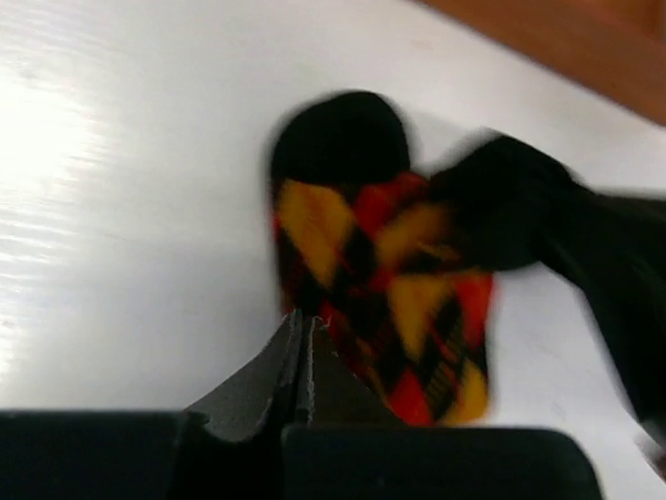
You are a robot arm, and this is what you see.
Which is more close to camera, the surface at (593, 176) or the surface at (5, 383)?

surface at (5, 383)

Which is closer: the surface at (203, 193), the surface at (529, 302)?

surface at (203, 193)

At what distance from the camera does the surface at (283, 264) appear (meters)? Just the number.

0.218

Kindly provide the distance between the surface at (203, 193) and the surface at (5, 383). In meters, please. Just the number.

0.104

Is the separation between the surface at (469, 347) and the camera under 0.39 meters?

Yes.

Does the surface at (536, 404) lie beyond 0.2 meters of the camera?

Yes.

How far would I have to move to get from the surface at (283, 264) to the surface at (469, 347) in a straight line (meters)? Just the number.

0.095

